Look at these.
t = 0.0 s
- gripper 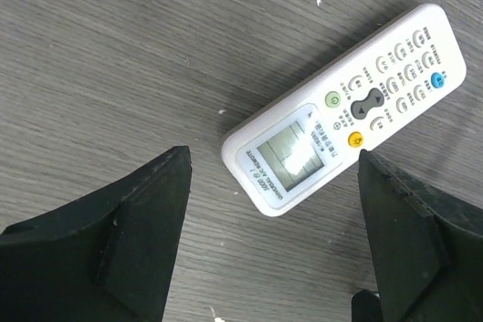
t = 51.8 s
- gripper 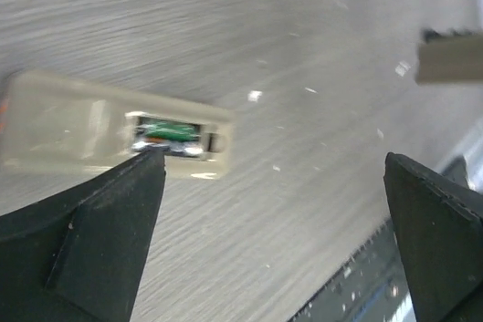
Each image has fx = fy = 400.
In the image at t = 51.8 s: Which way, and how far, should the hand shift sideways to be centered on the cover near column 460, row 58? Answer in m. 0.087 meters right
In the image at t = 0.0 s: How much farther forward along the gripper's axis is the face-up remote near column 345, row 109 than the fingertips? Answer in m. ~0.041 meters
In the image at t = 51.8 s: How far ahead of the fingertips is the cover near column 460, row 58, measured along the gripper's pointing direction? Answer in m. ~0.053 meters
